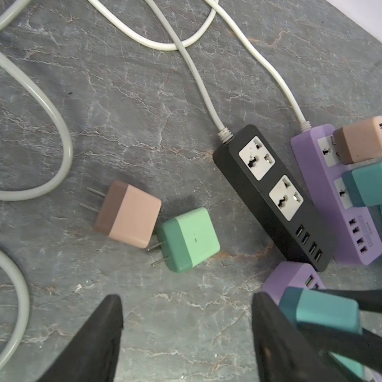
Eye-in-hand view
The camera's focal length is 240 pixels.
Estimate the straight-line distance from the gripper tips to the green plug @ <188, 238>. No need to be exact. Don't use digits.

eleven centimetres

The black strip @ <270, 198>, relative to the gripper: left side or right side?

right

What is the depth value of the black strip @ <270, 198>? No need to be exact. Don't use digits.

twenty-five centimetres

